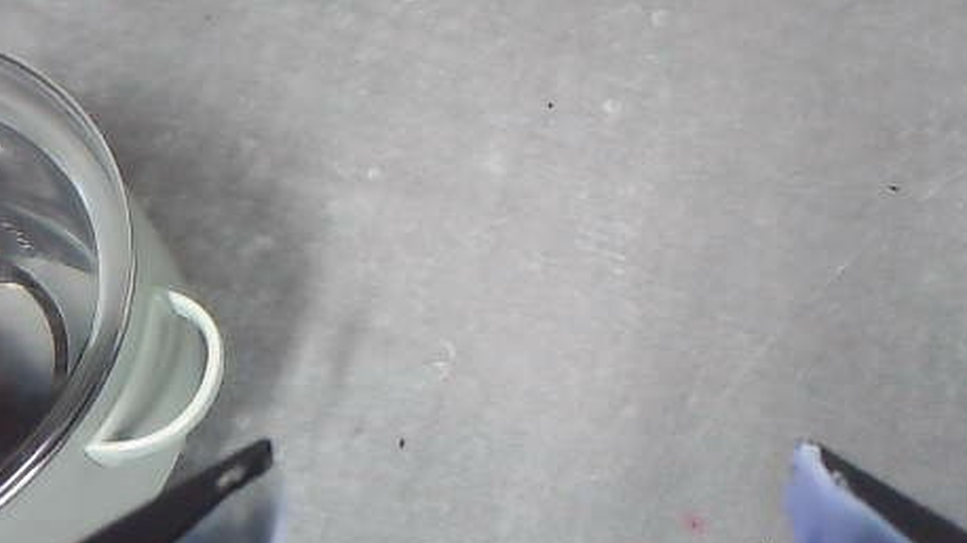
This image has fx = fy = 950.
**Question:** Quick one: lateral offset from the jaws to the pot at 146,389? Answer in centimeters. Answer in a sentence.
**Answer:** Lining my fingers up with the pot at 146,389 takes a sideways move of 15.8 cm to the left.

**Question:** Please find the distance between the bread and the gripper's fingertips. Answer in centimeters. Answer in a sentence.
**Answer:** No bread in view, so I can't say.

